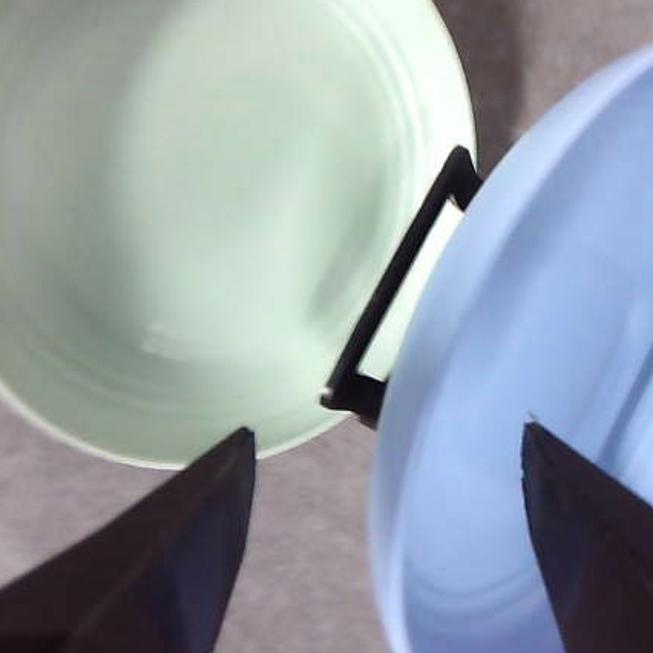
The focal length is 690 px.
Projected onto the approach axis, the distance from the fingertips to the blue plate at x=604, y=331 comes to 8.5 cm.
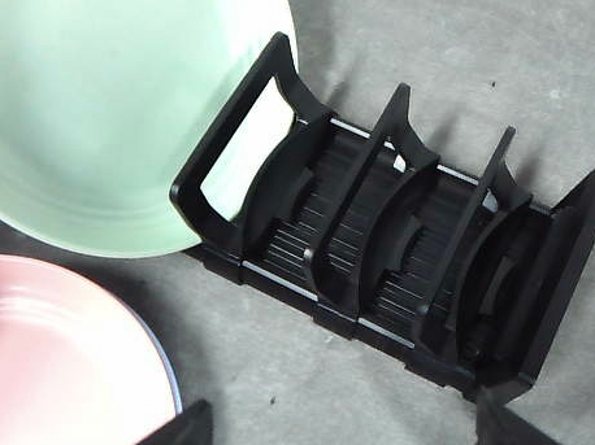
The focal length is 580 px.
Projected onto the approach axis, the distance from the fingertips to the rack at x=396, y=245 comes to 20.1 cm.
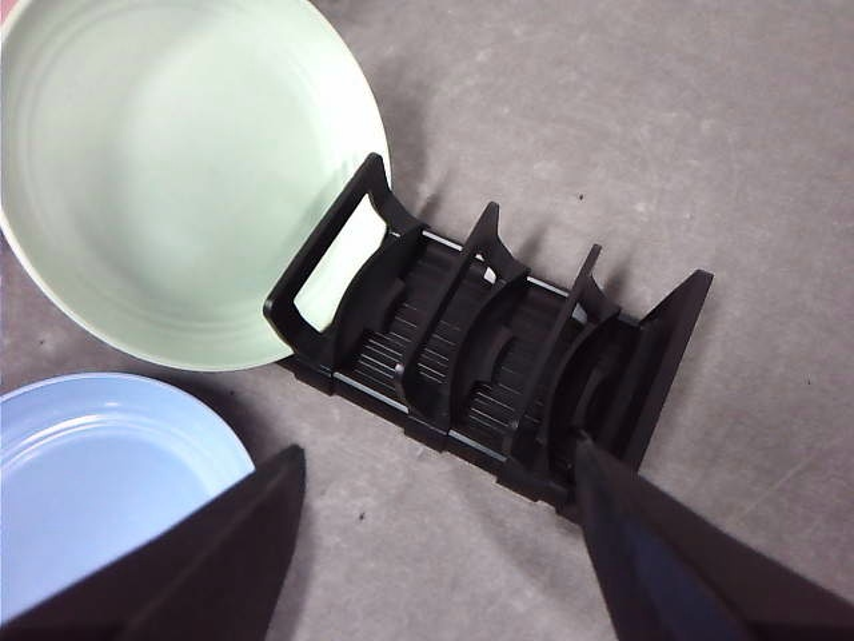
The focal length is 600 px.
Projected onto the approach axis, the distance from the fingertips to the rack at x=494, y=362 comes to 19.4 cm.
